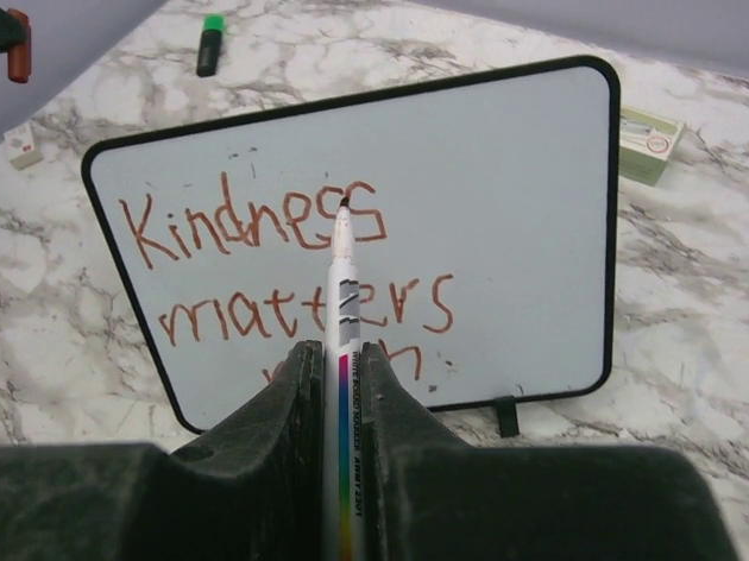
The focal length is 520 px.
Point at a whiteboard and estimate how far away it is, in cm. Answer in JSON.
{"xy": [470, 159], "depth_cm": 28.1}
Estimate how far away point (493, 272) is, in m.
0.31
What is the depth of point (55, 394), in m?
0.43
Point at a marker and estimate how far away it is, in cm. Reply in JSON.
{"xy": [344, 543], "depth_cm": 10.6}
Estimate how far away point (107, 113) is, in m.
0.61
